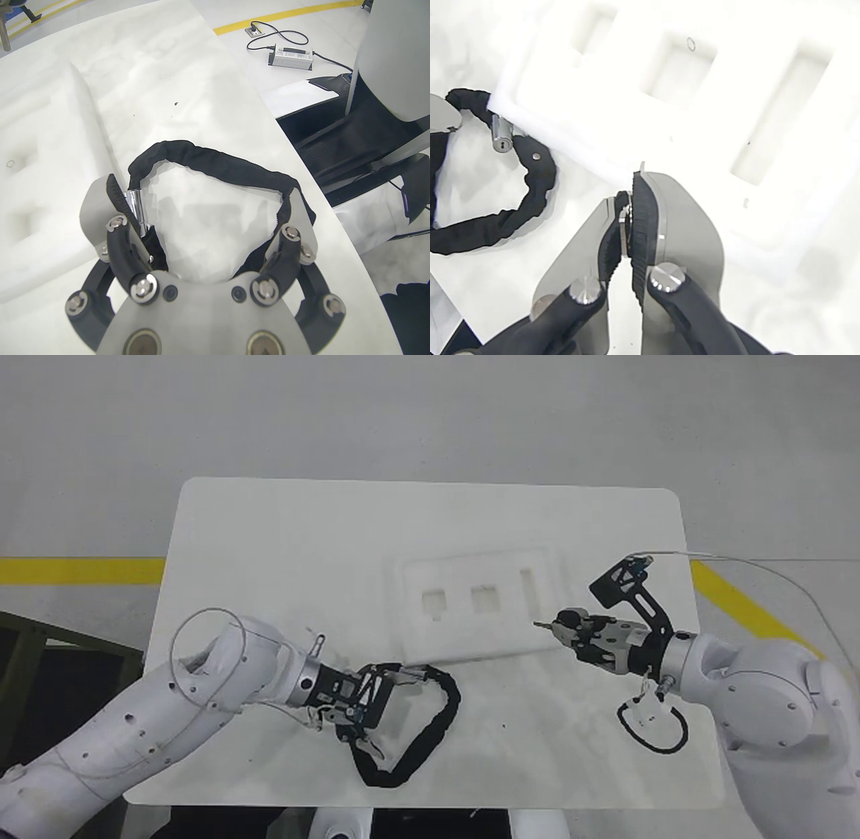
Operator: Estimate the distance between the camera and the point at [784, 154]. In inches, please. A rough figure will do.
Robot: 9 inches
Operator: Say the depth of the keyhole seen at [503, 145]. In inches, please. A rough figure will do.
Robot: 13 inches
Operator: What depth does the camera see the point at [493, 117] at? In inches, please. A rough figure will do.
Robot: 13 inches
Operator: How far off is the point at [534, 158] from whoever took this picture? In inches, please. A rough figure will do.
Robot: 13 inches
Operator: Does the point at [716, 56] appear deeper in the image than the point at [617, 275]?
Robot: No
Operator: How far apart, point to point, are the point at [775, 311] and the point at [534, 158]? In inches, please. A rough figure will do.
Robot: 10 inches
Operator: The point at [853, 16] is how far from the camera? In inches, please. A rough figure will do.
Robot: 9 inches
